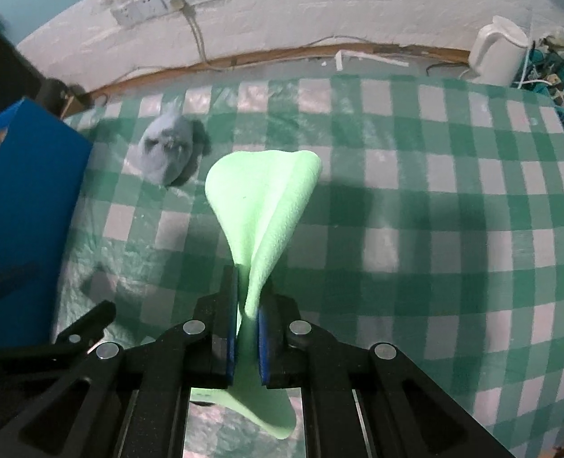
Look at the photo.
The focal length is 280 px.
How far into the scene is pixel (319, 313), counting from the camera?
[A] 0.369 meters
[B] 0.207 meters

B

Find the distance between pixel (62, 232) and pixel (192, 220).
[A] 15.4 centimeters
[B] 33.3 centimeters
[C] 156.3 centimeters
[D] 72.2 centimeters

A

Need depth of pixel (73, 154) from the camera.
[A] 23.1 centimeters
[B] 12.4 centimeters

A

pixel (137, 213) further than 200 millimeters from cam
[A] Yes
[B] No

A

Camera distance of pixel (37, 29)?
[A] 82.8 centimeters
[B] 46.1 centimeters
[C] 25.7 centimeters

B

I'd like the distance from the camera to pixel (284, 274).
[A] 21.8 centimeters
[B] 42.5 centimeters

A

